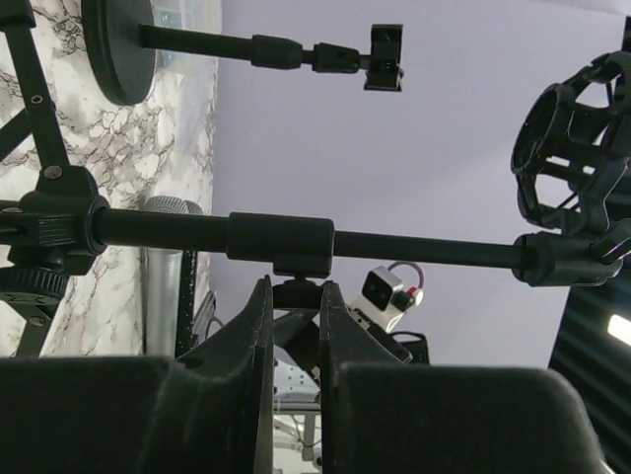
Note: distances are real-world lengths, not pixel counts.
Input: Tell me the distance between point x=464, y=165 and point x=96, y=86. A rough figure will do.
Output: Around 84 cm, point to point.
Input: Which is at a greater distance from the camera, point x=464, y=165 or point x=96, y=86?
Output: Point x=464, y=165 is further.
Input: What's the distance between point x=567, y=118 and point x=583, y=354? A rough figure will do.
Output: approx 358 cm
Input: the depth at point x=309, y=85? A rough figure will do.
Output: Looks like 87 cm.
Input: Point x=61, y=330 is less than 60 cm from camera, true?
Output: Yes
Input: distance from camera to point x=567, y=118? A rough figure will do.
Output: Point x=567, y=118 sits about 19 cm away.
Input: Which is more close to camera, point x=583, y=354 or point x=315, y=355?
Output: Point x=315, y=355 sits closer.
Input: Distance from point x=309, y=85 to point x=61, y=330? A rough figure will do.
Output: Roughly 75 cm in a straight line.
